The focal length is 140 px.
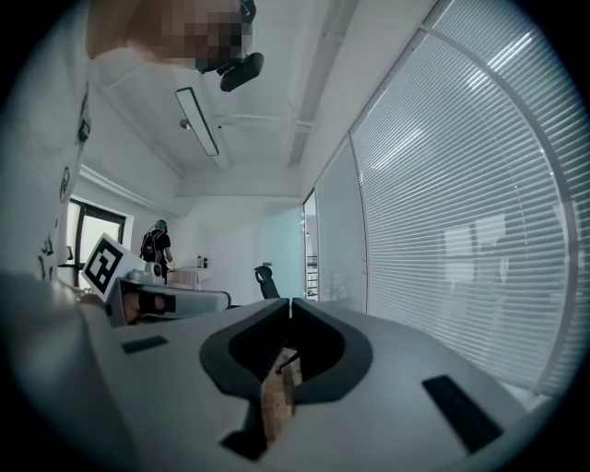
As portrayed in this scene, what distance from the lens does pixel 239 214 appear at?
296.1cm

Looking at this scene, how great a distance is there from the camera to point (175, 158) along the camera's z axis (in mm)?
2394

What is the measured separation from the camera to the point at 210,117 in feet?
4.975

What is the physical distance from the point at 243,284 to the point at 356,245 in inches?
96.27

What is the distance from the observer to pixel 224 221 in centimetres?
287.5

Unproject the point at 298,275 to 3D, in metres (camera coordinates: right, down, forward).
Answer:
(0.057, 0.950, 2.925)

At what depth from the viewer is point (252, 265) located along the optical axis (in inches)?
110.32

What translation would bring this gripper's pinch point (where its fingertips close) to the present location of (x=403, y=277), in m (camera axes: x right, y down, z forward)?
(0.636, 0.213, 0.561)

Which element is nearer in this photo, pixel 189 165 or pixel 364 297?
pixel 364 297

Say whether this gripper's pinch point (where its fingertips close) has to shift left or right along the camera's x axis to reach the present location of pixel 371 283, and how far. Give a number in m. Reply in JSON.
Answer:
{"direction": "right", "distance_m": 0.587}

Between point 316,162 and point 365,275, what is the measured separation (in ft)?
6.083

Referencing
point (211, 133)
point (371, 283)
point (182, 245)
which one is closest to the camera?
point (371, 283)

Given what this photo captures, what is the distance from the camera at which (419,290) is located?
54.5cm

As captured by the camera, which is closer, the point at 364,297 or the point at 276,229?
the point at 364,297

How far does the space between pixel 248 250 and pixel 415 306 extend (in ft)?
9.281

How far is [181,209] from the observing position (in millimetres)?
2739

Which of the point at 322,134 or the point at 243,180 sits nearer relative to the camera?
the point at 322,134

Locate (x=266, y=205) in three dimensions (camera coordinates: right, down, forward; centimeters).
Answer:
(-65.9, -60.7, 310.5)

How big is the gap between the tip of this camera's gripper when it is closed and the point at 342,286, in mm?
1446

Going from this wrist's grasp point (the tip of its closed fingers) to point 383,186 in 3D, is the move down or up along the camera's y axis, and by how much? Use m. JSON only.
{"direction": "up", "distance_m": 0.363}

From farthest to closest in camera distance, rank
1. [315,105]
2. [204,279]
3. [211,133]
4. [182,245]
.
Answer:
[182,245] → [204,279] → [315,105] → [211,133]

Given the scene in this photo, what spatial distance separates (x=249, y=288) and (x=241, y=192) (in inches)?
85.33

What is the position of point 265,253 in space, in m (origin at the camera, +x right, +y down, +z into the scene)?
(-0.634, 0.481, 2.896)

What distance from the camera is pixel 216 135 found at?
2.072 metres

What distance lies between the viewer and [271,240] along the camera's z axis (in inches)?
116.94

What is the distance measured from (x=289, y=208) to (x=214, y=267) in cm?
211.2

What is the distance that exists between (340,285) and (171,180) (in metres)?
4.106
